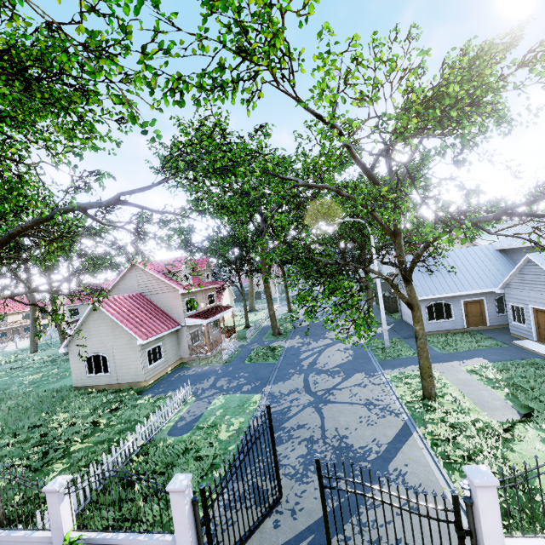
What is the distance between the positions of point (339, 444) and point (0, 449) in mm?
15668

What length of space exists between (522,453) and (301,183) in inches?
472

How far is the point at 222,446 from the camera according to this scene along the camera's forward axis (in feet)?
37.6

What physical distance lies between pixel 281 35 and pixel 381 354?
19037 millimetres

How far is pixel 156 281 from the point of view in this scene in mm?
24531

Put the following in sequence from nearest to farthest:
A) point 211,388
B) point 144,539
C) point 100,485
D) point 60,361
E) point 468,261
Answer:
point 144,539 < point 100,485 < point 211,388 < point 468,261 < point 60,361

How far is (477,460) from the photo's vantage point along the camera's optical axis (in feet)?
28.5

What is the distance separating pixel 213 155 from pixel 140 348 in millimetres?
15926

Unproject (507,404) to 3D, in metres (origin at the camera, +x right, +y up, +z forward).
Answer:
(9.84, -5.54, 11.39)

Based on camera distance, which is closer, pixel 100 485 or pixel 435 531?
pixel 435 531

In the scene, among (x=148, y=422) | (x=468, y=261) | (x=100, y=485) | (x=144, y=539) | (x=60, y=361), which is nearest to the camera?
(x=144, y=539)

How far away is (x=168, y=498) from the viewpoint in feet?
29.6

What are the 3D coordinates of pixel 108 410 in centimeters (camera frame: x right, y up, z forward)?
(-949, -801, 1577)

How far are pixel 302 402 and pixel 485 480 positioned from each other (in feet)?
32.7

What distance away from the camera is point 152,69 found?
4.96 m

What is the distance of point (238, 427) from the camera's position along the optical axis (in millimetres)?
12703

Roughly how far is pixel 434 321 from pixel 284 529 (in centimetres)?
1935

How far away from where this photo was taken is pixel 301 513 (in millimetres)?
7785

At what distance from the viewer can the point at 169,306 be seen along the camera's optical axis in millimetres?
24375

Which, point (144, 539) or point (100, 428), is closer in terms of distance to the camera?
point (144, 539)

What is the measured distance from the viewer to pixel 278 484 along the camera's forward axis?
8.35 metres

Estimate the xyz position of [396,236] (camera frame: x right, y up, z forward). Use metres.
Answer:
(5.61, 1.64, 12.33)

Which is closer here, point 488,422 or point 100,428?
point 488,422
